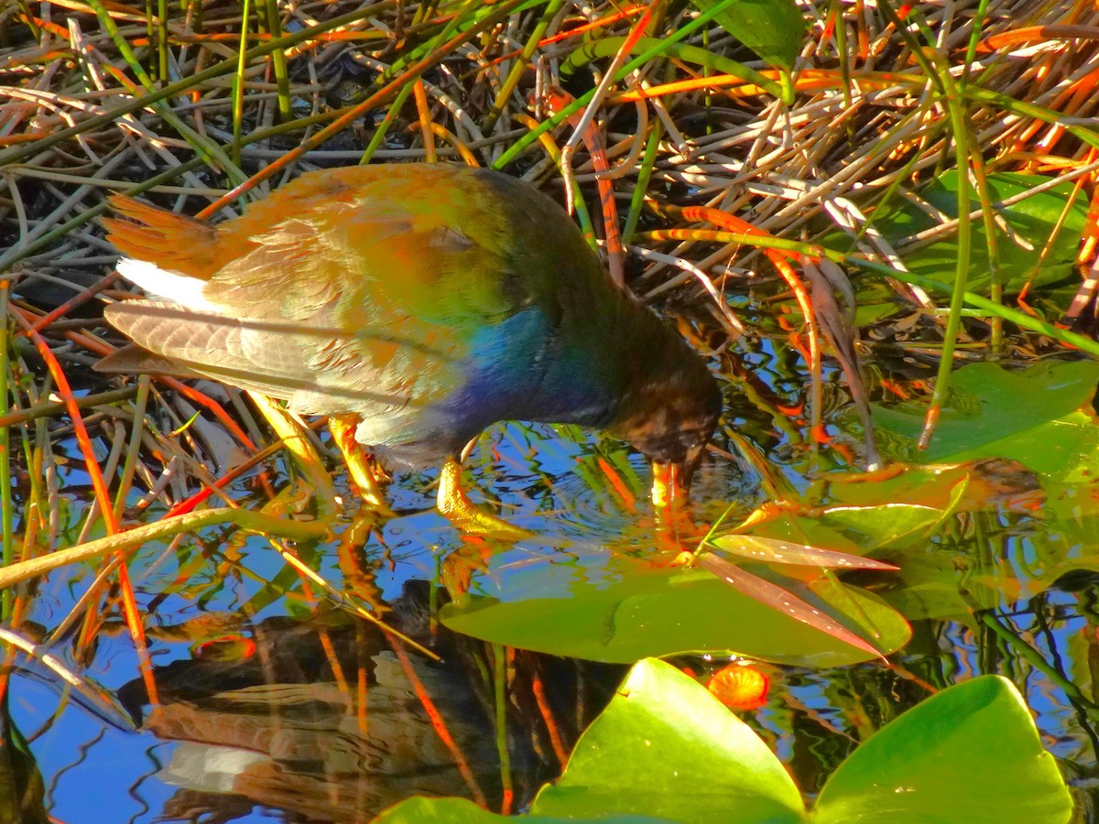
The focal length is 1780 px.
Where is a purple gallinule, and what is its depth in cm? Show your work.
Position in the image: (408, 318)
Edges: (123, 260), (712, 379)
Span in the image = sqrt((712 - 123)**2 + (379 - 260)**2) = 601 px
Real span ~ 28.3 cm
Depth = focal length * real span / span in the image = 1780 * 28.3 / 601 = 83.8 cm
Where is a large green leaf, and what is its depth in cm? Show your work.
Position in the image: (665, 614)
Edges: (447, 604), (908, 631)
Span in the image = sqrt((908 - 447)**2 + (631 - 604)**2) = 462 px
Real span ~ 18.7 cm
Depth = focal length * real span / span in the image = 1780 * 18.7 / 462 = 72.0 cm
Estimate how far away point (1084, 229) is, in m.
0.974
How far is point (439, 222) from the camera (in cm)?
82.4
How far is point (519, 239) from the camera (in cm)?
83.4
